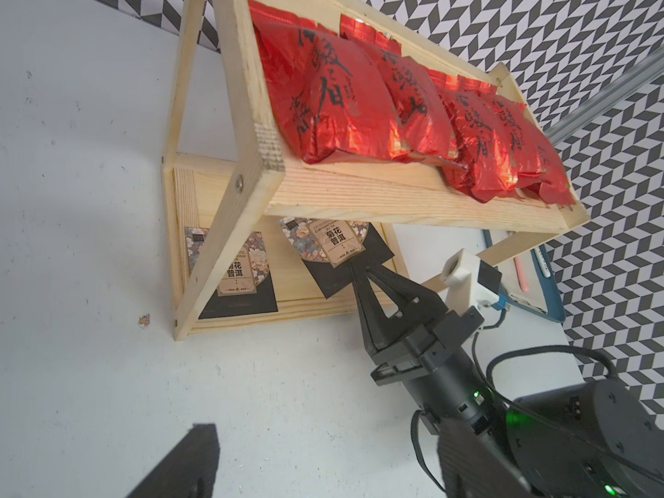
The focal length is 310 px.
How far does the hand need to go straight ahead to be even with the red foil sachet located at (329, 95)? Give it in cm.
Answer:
Approximately 7.8 centimetres
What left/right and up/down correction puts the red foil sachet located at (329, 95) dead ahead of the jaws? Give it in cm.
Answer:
0.7 centimetres right and 8.5 centimetres up
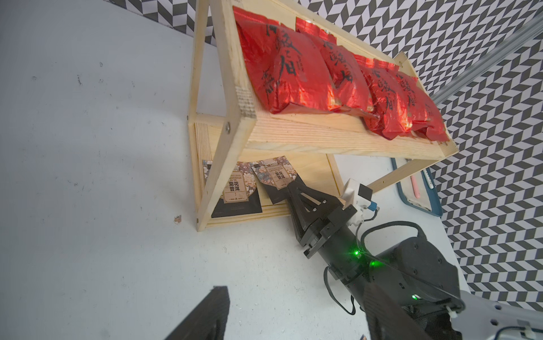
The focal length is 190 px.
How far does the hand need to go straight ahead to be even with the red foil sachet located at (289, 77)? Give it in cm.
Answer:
Approximately 6.9 centimetres
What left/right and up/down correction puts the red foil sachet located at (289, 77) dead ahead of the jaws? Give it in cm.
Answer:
0.1 centimetres right and 8.9 centimetres up
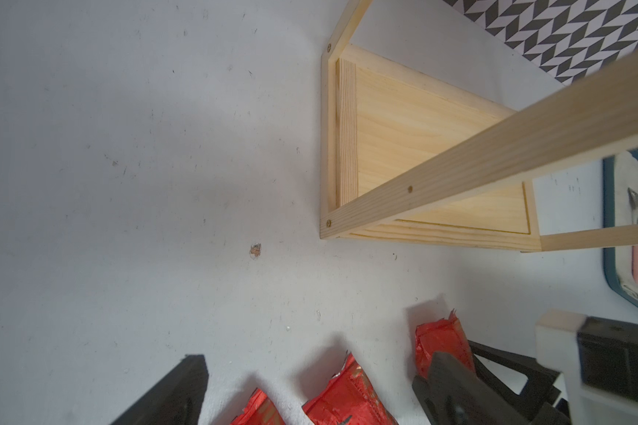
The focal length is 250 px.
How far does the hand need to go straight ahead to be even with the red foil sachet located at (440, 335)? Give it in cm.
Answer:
Approximately 10.8 centimetres
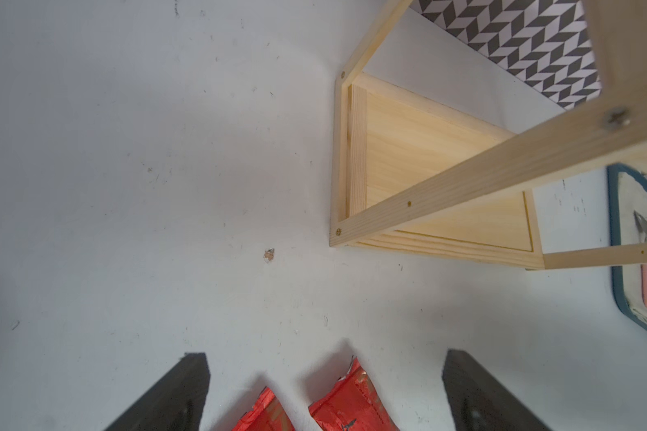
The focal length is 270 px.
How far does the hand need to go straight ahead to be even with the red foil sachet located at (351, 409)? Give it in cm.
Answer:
Approximately 6.5 centimetres
